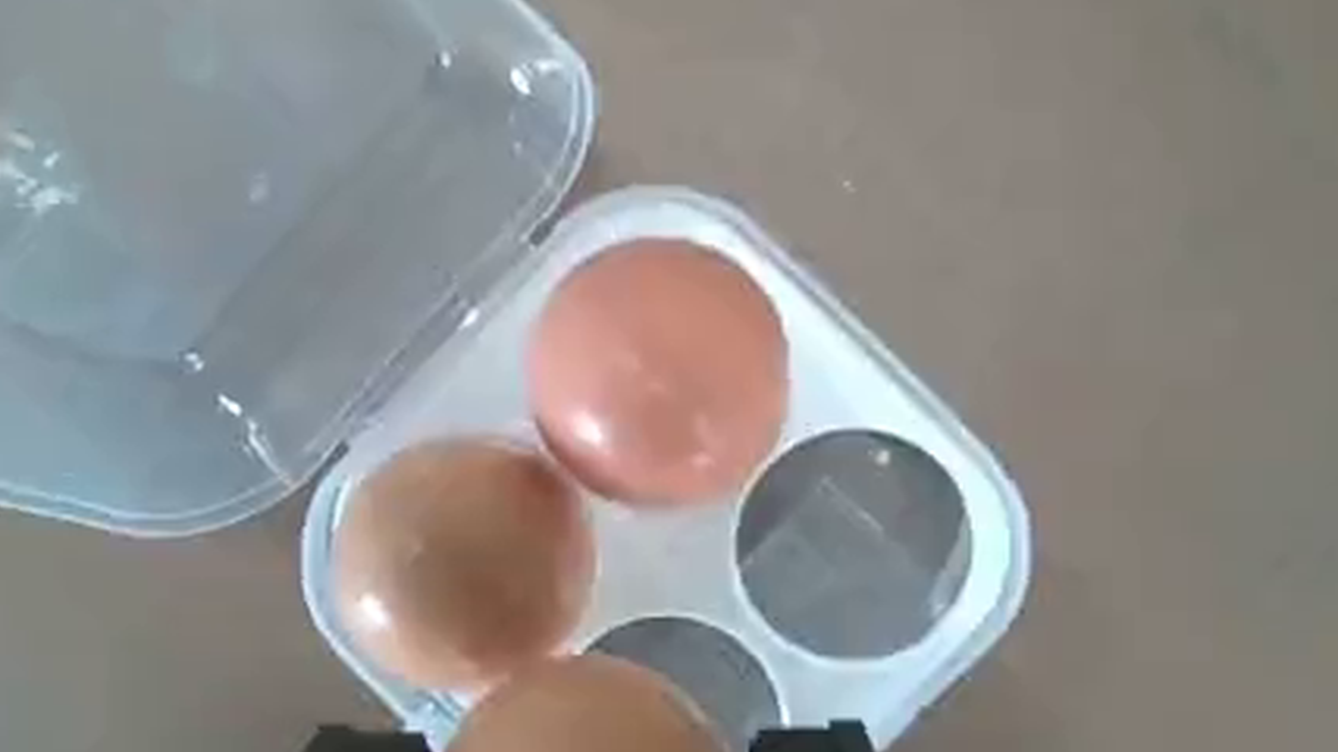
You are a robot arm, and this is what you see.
Operator: Grasp planning: width of the orange-brown egg @ (462, 543) in inches?
Robot: 1.7 inches
